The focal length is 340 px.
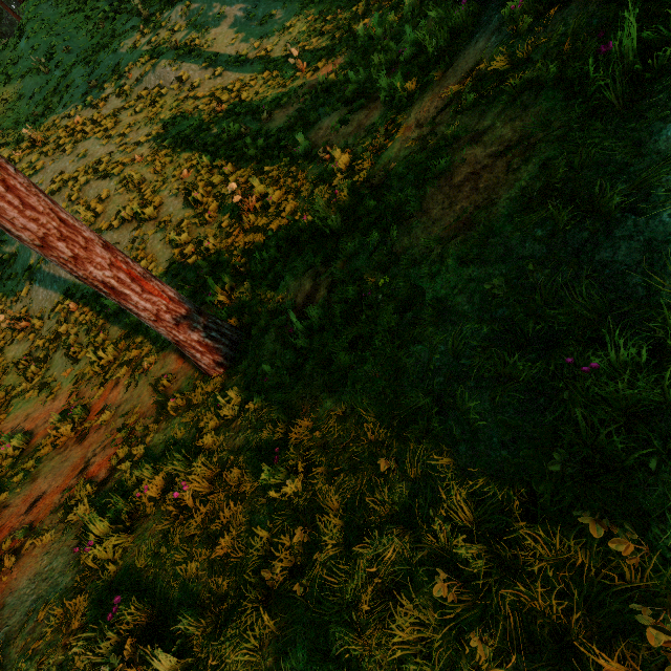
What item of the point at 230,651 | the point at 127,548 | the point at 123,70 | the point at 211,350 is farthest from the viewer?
the point at 123,70

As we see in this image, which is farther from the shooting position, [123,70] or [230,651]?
[123,70]

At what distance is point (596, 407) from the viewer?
1593mm

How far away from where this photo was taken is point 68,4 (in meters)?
20.8

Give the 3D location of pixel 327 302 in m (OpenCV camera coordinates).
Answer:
(-0.10, -0.42, 4.30)

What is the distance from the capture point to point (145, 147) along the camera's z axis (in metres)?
11.9

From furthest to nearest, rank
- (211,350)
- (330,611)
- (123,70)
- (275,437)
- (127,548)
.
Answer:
(123,70) > (211,350) > (127,548) > (275,437) > (330,611)

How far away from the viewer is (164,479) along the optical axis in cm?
427

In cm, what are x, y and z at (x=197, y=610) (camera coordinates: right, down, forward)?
(-113, 226, 275)

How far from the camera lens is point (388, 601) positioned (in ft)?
6.51

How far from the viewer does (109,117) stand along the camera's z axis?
528 inches

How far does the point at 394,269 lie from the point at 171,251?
758cm

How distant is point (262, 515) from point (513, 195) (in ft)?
11.4

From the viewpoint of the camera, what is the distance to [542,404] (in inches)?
74.2

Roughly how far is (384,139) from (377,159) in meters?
0.34

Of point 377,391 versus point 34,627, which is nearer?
point 377,391

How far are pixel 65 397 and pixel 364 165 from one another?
8219 millimetres

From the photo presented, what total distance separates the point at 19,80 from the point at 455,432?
29839mm

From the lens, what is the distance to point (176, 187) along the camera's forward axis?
10.3m

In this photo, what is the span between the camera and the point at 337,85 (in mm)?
9516

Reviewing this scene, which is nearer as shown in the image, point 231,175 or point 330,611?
point 330,611

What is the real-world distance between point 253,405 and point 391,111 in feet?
16.2

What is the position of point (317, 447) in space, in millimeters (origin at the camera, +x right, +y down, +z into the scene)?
(-168, 1021, 3066)
